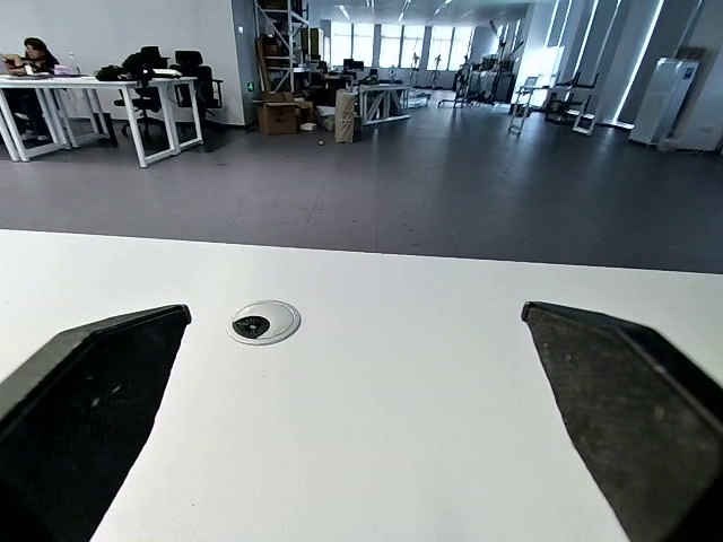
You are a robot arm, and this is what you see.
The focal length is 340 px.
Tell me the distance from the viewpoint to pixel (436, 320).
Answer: Pixel (436, 320) is at a depth of 305 mm.
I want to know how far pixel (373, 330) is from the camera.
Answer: Pixel (373, 330) appears at a camera distance of 288 mm.
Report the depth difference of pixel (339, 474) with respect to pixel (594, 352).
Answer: From the camera, pixel (339, 474) is more distant than pixel (594, 352) by 116 mm.
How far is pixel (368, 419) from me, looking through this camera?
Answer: From the viewpoint of this photo, pixel (368, 419) is 216 mm away.
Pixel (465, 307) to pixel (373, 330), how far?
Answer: The 3D distance between pixel (465, 307) and pixel (373, 330) comes to 97 mm.
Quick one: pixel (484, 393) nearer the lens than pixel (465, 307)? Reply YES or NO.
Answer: YES
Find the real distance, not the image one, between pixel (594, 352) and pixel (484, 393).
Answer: The estimated distance from pixel (484, 393) to pixel (594, 352) is 182 mm.
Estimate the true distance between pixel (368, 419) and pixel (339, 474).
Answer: A straight line from pixel (368, 419) to pixel (339, 474) would be 39 mm long.
